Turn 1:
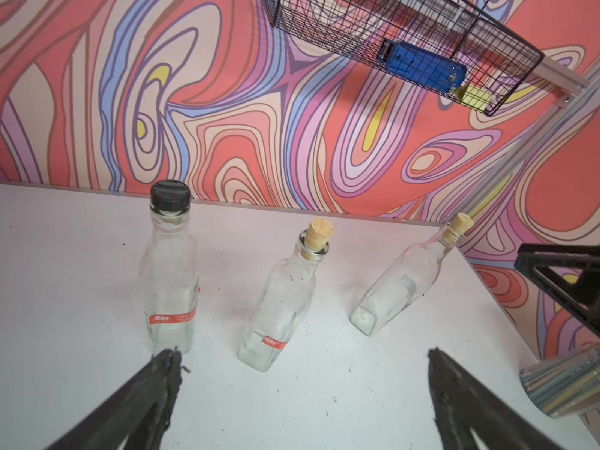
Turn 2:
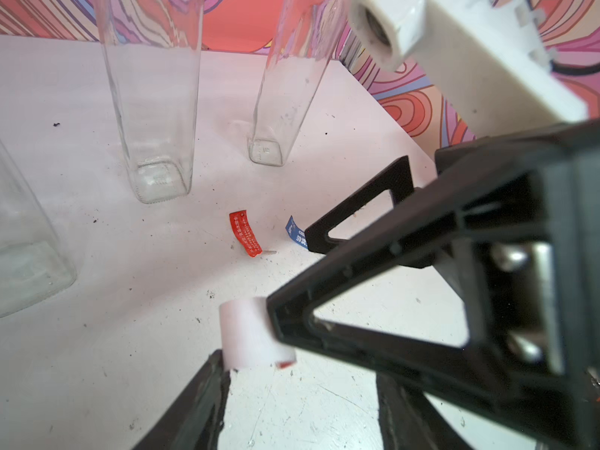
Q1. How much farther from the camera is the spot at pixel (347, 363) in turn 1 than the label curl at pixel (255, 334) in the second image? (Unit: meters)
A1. 0.353

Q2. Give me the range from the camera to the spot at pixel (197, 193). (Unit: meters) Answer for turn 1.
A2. 0.588

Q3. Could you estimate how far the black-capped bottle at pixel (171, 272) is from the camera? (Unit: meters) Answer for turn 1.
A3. 0.239

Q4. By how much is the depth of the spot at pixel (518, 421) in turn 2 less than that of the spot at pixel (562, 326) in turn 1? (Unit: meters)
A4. 0.556

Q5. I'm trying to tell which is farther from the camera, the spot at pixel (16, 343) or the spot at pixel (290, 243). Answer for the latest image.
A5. spot at pixel (290, 243)

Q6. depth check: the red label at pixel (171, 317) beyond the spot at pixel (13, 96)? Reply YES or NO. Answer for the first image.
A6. NO

